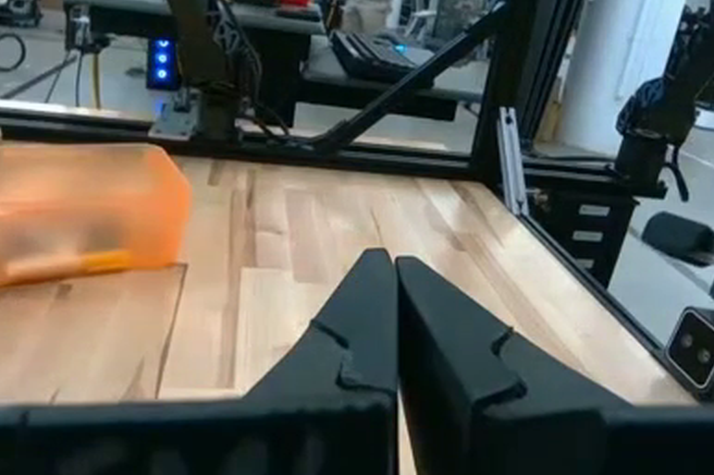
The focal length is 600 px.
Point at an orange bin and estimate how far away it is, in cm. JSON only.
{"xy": [41, 213], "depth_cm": 42.0}
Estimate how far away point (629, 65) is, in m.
3.568
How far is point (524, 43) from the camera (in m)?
0.764
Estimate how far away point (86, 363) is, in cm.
35.1
